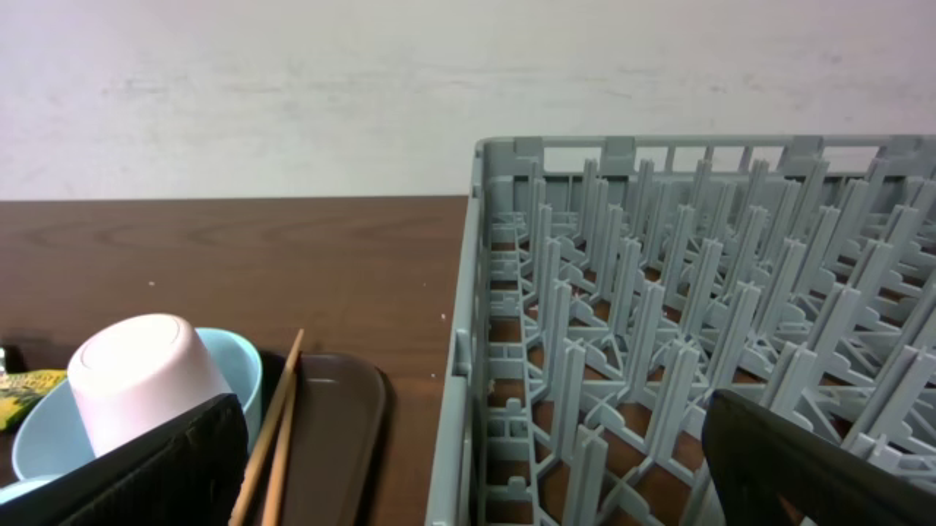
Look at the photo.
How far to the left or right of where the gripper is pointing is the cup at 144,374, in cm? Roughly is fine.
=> Close to 16 cm left.
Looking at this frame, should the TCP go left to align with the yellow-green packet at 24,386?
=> yes
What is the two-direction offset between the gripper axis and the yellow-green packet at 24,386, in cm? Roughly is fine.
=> Move 30 cm left and 14 cm down.
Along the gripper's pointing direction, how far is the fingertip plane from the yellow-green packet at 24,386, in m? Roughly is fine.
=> Estimated 0.18 m.
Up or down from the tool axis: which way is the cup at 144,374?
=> Shift down.
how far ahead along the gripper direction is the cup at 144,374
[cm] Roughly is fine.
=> The cup at 144,374 is 11 cm ahead.
